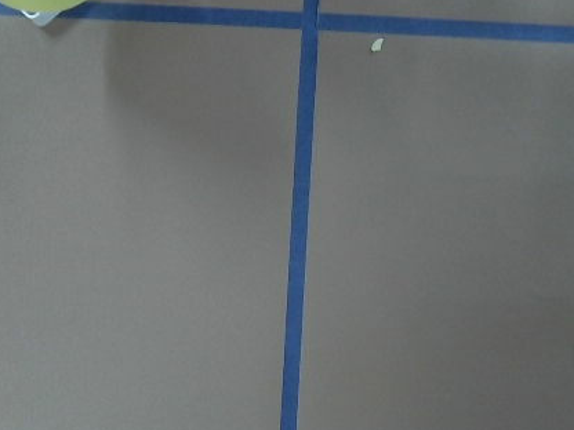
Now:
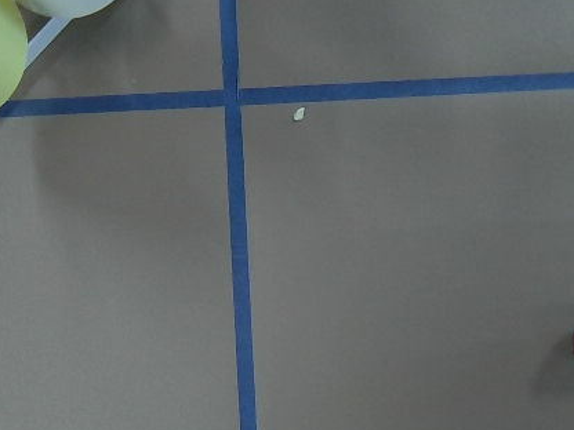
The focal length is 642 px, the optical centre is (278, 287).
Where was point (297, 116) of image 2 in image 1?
[374, 47]
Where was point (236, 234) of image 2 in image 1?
[300, 162]
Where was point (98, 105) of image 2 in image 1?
[175, 16]
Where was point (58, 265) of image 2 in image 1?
[120, 174]
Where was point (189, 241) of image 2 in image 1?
[252, 164]
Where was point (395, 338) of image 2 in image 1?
[447, 281]
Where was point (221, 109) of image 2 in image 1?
[298, 32]
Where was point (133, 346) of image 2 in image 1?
[186, 263]
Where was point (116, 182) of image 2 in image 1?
[185, 97]
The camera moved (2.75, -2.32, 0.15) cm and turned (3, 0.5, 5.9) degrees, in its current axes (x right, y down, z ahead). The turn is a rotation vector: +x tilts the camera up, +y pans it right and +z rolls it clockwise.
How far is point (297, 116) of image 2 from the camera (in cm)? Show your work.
In image 1: (374, 47)
Lens distortion: small
With the camera's turn undone = (374, 47) rotated by (-3, -0.5, -5.9) degrees = (344, 77)
Disparity in x = 344 − 297 = 47 px
Pixels from centre = 344 − 278 = 66 px
Depth = (focal length × move right − pixels from centre × move ahead) ÷ disparity = (642 × 2.75 − 66 × 0.15) ÷ 47 = (1765.5 − 9.9) ÷ 47 = 1755.6 ÷ 47 = 37.4 cm
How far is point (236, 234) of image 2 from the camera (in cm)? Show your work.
In image 1: (300, 162)
Lens distortion: small
With the camera's turn undone = (300, 162) rotated by (-3, -0.5, -5.9) degrees = (283, 195)
Disparity in x = 283 − 236 = 47 px
Pixels from centre = 283 − 278 = 5 px
Depth = (focal length × move right − pixels from centre × move ahead) ÷ disparity = (642 × 2.75 − 5 × 0.15) ÷ 47 = (1765.5 − 0.75) ÷ 47 = 1764.75 ÷ 47 = 37.5 cm
